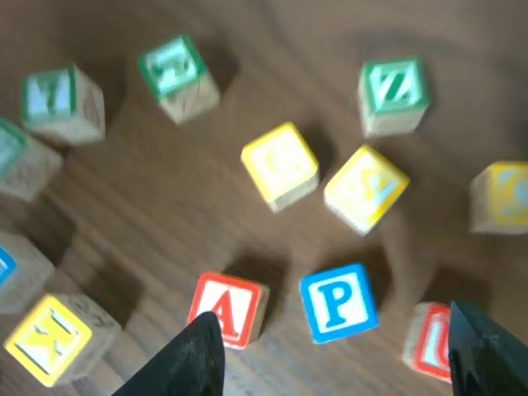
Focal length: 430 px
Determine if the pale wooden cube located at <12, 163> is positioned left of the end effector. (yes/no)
Yes

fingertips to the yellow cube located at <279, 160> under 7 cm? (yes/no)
No

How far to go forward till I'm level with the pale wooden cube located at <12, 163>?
~13.3 cm

